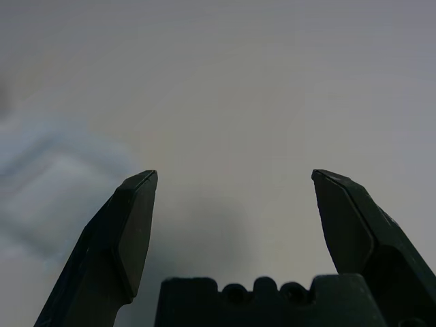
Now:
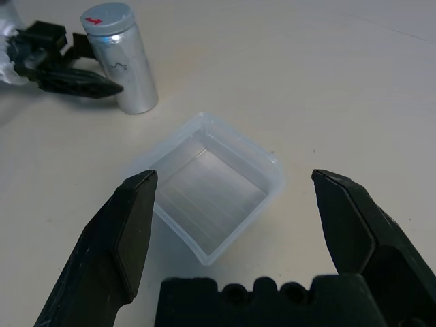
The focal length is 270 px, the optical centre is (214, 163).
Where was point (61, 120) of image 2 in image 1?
out of view
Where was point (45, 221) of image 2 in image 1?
out of view
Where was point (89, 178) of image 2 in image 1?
out of view
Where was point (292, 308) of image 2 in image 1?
on the gripper
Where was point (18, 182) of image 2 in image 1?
out of view
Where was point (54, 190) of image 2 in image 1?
out of view
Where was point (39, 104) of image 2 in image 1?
out of view
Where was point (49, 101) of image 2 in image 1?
out of view
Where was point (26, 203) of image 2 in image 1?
out of view
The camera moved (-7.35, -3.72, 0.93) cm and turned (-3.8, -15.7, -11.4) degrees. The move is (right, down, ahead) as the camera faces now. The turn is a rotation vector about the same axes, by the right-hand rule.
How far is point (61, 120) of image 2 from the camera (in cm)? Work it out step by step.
Same point in image 1: out of view, so can't triangulate
Depth by eye ≈ 35.4 cm
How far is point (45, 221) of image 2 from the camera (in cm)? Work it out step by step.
Same point in image 1: out of view, so can't triangulate
Depth by eye ≈ 26.2 cm
